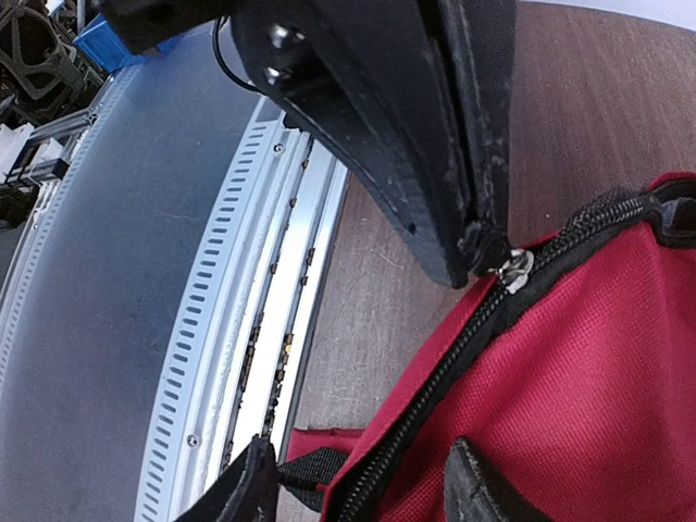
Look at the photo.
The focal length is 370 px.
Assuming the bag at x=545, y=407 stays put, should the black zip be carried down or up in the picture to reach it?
up

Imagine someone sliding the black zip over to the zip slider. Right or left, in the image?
right

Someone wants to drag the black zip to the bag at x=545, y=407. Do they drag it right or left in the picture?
right

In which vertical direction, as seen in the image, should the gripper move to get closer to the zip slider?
up

